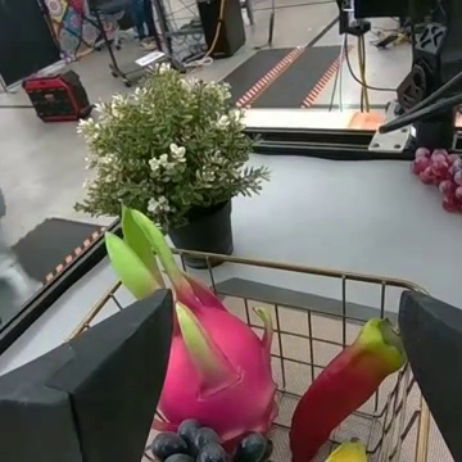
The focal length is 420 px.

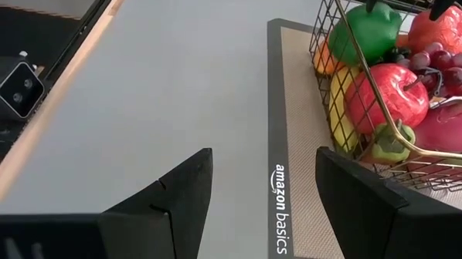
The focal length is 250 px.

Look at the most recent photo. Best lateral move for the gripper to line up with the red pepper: right.
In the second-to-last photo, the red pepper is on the right.
